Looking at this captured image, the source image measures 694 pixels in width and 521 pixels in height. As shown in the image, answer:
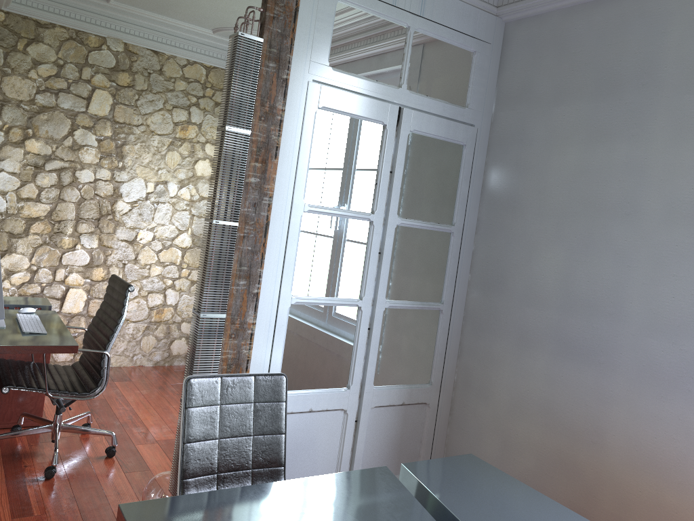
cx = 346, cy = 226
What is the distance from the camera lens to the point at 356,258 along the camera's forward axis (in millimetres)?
2973

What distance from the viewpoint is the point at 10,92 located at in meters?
4.65

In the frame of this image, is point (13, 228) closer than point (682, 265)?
No

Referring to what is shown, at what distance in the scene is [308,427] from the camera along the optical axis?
2909 mm

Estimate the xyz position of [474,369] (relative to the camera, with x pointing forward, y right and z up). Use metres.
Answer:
(3.29, 0.70, -0.78)

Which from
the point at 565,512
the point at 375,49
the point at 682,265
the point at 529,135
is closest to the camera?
the point at 565,512

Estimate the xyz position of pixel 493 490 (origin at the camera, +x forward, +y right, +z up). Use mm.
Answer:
(2205, 537, -969)

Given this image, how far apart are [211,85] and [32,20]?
4.90 ft

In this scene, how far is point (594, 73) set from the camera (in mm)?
2854

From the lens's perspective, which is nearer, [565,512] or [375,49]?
[565,512]

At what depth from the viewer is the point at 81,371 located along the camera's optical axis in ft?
11.8

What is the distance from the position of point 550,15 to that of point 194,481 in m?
2.74

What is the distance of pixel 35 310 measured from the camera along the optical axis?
3754mm

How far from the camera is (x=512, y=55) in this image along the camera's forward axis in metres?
3.30

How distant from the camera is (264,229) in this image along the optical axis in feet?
8.73

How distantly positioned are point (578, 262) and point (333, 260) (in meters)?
1.15

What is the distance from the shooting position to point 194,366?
2.53 metres

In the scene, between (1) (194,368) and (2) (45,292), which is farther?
(2) (45,292)

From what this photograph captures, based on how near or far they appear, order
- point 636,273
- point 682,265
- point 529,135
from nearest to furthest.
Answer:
1. point 682,265
2. point 636,273
3. point 529,135

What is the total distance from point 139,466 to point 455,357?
1912mm

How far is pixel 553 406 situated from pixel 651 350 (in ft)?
1.88

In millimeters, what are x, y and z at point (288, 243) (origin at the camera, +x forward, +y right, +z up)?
(2740, -268, -77)

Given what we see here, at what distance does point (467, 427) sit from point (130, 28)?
4099 mm
